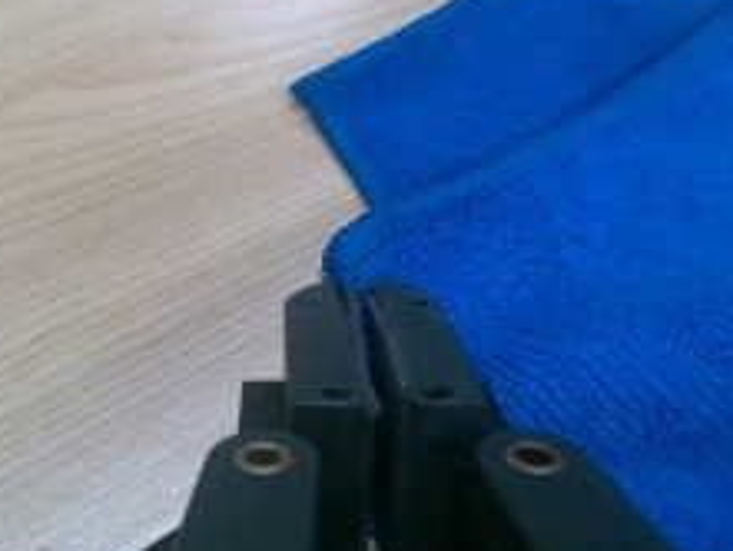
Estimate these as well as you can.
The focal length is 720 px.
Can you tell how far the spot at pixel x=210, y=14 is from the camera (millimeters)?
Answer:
Looks like 188 millimeters.
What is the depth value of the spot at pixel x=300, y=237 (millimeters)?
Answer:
I'd say 158 millimeters.
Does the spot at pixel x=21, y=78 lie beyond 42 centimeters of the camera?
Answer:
no
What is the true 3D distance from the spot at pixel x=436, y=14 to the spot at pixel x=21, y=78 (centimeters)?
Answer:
I get 10.4 centimeters.
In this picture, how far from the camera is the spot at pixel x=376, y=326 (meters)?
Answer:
It's roughly 0.095 meters from the lens.
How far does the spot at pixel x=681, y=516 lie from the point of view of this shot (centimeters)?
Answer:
About 9.7 centimeters from the camera.
